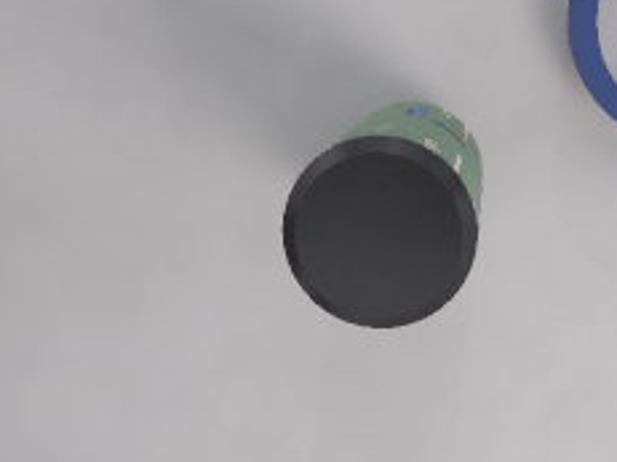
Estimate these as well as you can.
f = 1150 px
Range to the can at pixel (388,217)?
Approx. 12.0 inches
Let me check the distance from point (511,431) to the can at pixel (388,217).
Approx. 6.9 inches
point (161,1) further than 9 inches from cam
Yes
Camera distance of point (511,431)?
Approx. 17.7 inches
